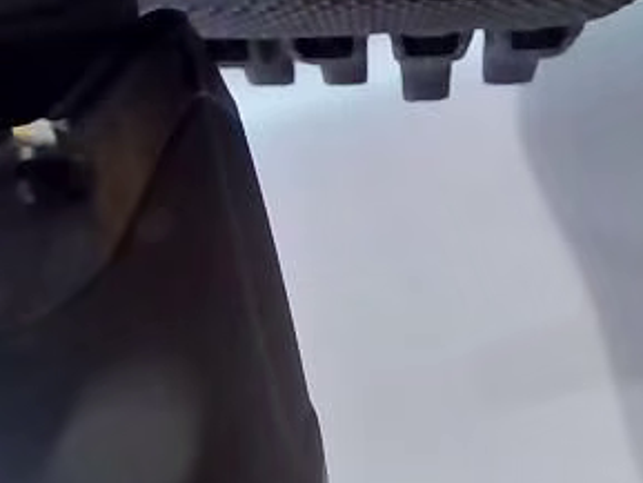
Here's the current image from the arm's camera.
1. Report the depth value at the surface at column 147, row 176. A rough figure will do.
63 mm.
2. Depth estimate for the surface at column 321, row 3, please. A rough figure will do.
72 mm.
3. i need the depth for the surface at column 170, row 257
A rough figure will do.
65 mm.
4. Say how far the surface at column 161, row 408 is from the surface at column 170, row 257. A rough figure will do.
14 mm.
5. What's the camera depth reading for the surface at column 265, row 323? A rough figure will do.
79 mm.
6. Please tell me the depth of the surface at column 165, row 421 as seen from the camera. A rough figure will do.
66 mm.
